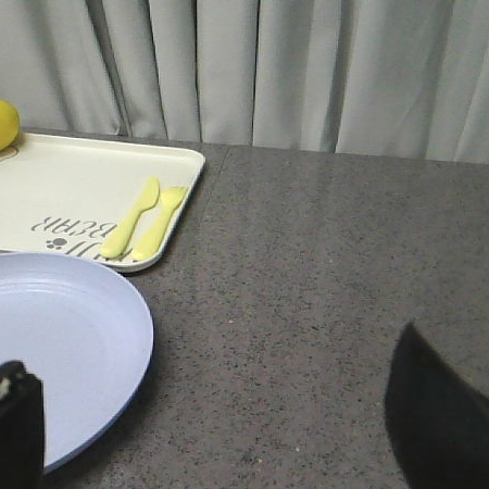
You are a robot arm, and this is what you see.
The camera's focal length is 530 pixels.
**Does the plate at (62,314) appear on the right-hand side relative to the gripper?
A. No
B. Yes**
A

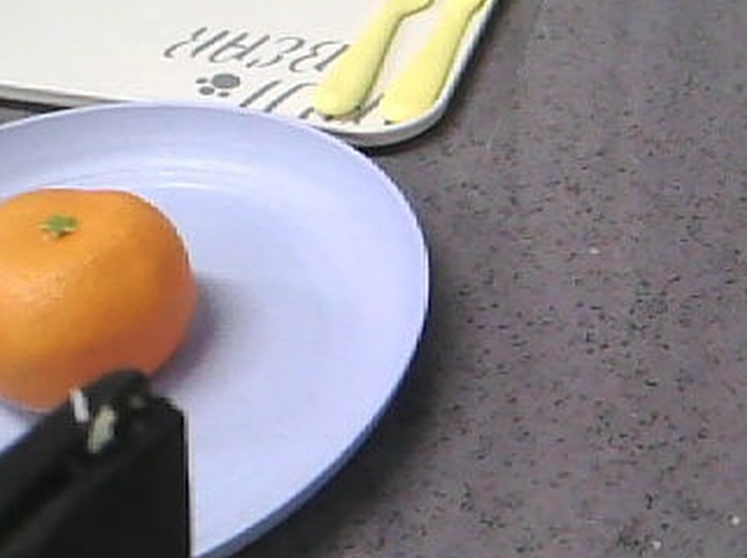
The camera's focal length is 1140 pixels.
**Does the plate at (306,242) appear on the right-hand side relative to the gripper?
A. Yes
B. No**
B

